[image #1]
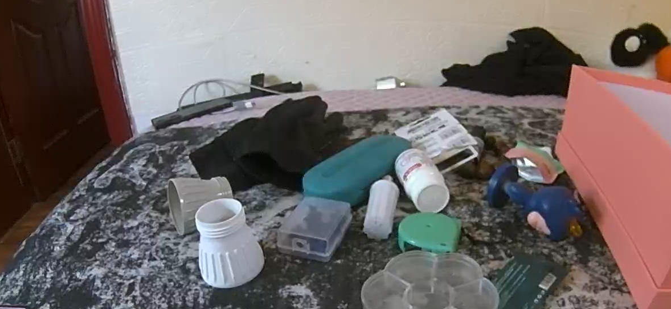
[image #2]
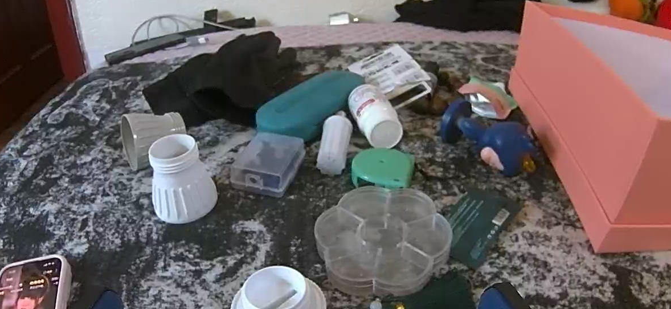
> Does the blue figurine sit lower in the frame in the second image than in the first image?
no
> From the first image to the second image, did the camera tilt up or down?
down
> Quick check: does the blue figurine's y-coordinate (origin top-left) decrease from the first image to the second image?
yes
